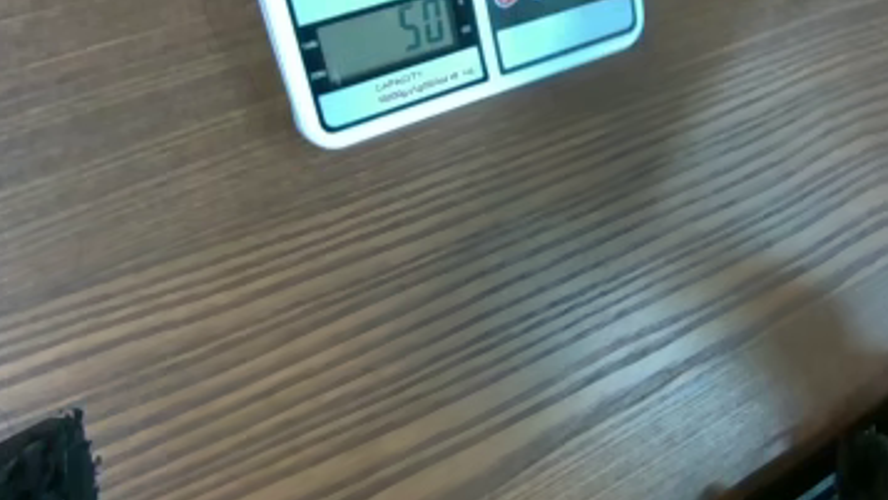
**Question:** Estimate how much forward motion is left before the fingertips draw even with the grey display.
**Answer:** 0.208 m

**Question:** Give the horizontal offset in the image from the fingertips to the grey display.
**Answer:** left by 0.034 m

